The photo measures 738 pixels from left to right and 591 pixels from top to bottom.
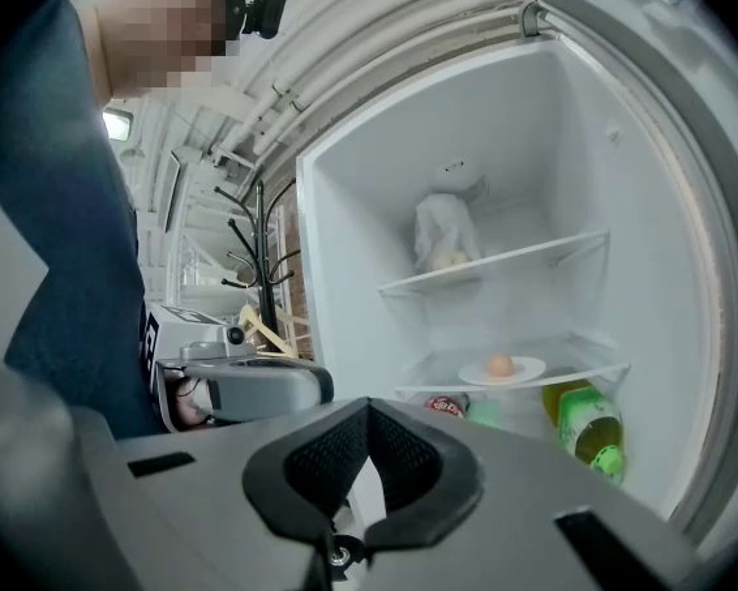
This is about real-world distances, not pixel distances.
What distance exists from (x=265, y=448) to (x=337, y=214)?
344 millimetres

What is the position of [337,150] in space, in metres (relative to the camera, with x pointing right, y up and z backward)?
(-0.054, 0.240, -0.286)

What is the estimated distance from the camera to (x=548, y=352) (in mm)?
376

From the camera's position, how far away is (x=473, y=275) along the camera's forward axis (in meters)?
0.45

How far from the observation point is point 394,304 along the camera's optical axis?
43.6 centimetres

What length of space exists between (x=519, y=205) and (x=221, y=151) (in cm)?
237.9

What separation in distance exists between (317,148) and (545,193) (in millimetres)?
510

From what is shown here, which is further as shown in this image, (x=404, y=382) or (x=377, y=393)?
(x=404, y=382)

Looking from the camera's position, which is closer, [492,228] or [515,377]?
[515,377]

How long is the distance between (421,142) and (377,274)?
0.26 meters

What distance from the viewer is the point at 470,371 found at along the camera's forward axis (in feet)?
1.06

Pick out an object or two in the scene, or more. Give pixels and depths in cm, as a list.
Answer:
- plate (531, 368): 25.7 cm

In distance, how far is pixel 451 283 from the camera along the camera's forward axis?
51.9cm

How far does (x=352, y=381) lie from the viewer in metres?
0.28

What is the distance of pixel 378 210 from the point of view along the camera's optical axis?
0.46 metres

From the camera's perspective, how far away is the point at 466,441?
2.21 inches

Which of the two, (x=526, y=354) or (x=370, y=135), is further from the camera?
(x=526, y=354)

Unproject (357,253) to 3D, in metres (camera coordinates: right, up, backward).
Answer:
(-0.021, 0.078, -0.363)
